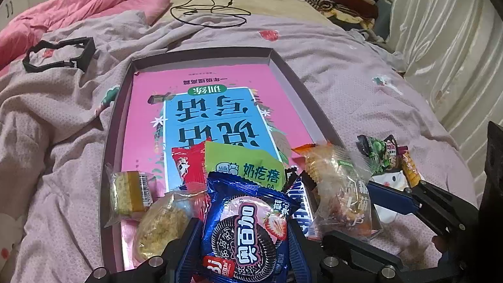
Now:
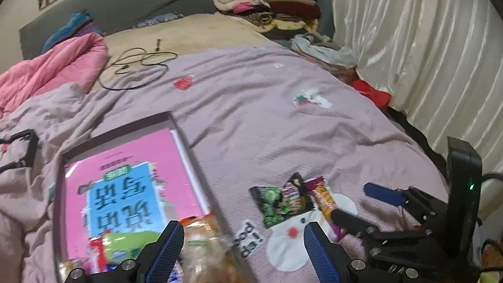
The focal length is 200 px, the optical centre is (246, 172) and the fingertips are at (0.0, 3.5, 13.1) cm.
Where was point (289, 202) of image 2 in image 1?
[389, 157]
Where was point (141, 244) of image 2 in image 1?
[258, 161]
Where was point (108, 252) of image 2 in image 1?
[208, 164]
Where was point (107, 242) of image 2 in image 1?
[205, 153]
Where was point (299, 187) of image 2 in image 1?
[396, 147]
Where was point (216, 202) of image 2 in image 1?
[336, 136]
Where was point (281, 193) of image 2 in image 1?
[386, 147]
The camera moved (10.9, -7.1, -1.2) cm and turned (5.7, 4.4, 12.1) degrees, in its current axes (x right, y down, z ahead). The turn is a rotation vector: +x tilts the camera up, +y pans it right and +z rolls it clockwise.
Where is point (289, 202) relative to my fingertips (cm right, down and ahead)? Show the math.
Same point in image 1: (389, 157)
Lens distortion: too large to triangulate
Estimated depth ≈ 23.6 cm
Right of the camera ≈ 5.2 cm
Down from the camera ≈ 3.7 cm
From the fingertips = (right, down, depth) - fingertips = (5.2, 3.7, 23.6) - (0.0, 3.5, 13.1) = (5.2, 0.2, 10.5) cm
Would the fingertips close on that exact spot? no
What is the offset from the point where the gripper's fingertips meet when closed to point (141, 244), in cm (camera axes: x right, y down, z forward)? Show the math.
Same point in image 1: (258, 161)
Lens distortion: too large to triangulate
Estimated depth ≈ 18.4 cm
Right of the camera ≈ -11.2 cm
Down from the camera ≈ 7.8 cm
From the fingertips = (right, down, depth) - fingertips = (-11.2, 7.8, 18.4) - (0.0, 3.5, 13.1) = (-11.2, 4.3, 5.3) cm
Would the fingertips close on that exact spot? no
